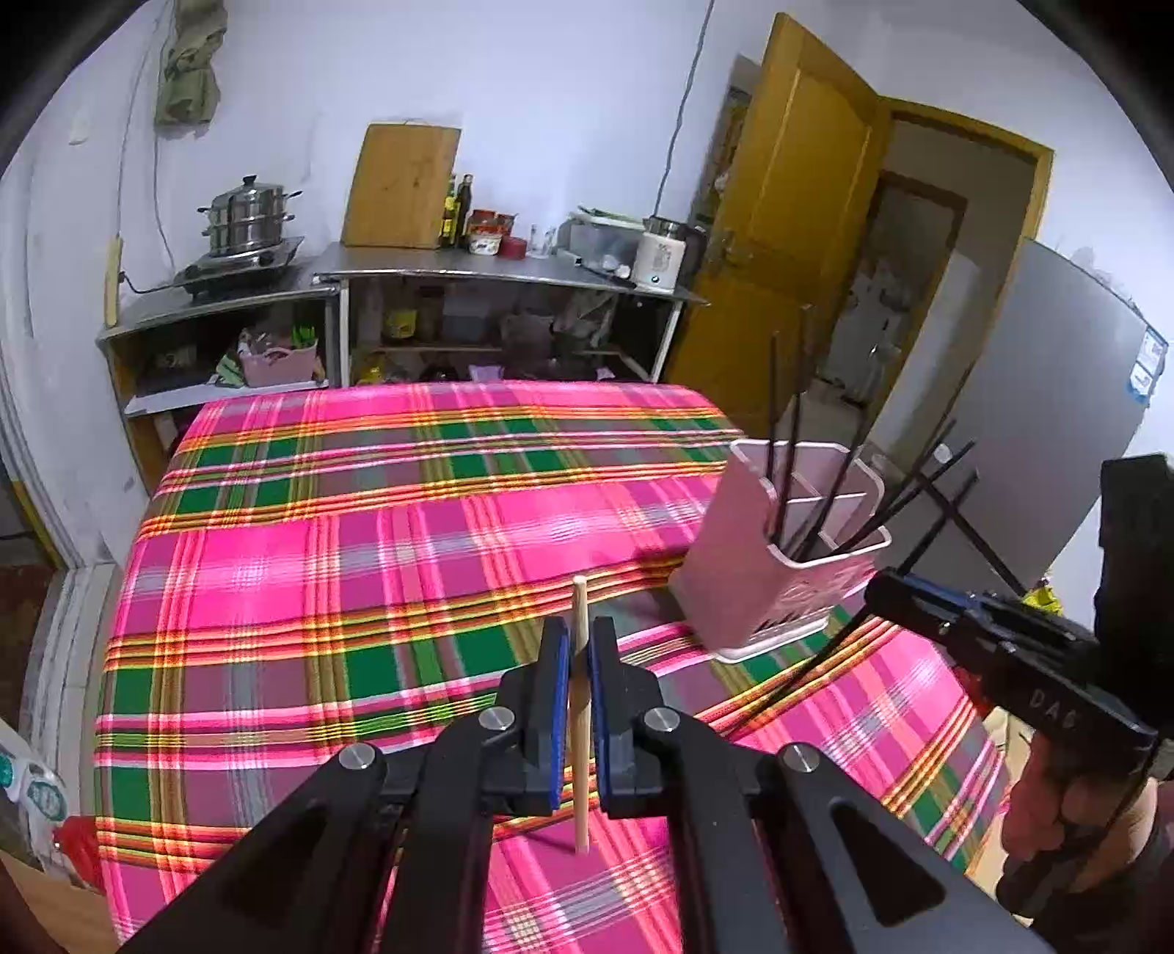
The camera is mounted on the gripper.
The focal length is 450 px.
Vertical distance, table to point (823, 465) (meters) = 0.118
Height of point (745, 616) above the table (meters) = 0.047
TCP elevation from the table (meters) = 0.163
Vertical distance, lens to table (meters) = 0.273
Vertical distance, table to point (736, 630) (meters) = 0.030
